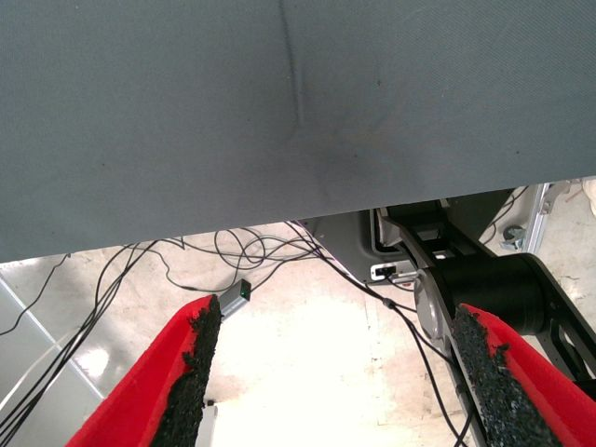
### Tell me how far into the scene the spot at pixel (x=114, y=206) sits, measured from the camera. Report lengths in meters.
Roughly 0.243 m from the viewpoint.

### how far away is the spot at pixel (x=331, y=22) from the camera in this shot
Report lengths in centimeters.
It's about 18.8 cm away.

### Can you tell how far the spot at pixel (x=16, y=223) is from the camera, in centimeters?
24.6 cm from the camera.

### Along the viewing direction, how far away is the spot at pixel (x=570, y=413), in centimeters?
Maybe 6.2 cm.

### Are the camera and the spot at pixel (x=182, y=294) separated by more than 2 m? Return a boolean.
False

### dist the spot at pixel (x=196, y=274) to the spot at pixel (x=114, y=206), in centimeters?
About 124.7 cm.

